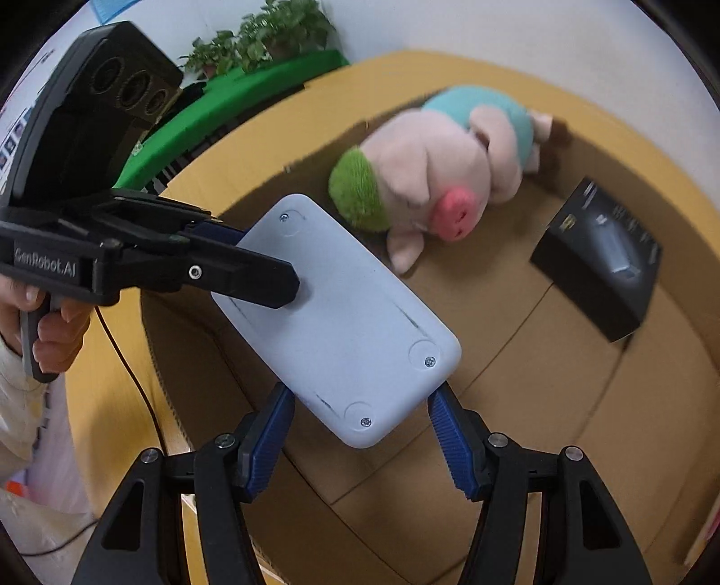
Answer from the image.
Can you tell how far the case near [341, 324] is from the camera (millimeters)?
About 105 mm.
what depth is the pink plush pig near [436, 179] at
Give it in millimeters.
About 138 mm from the camera.
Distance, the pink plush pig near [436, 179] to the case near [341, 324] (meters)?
0.098 m or so.
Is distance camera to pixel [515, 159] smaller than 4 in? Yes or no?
No
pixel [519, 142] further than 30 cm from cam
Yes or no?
No
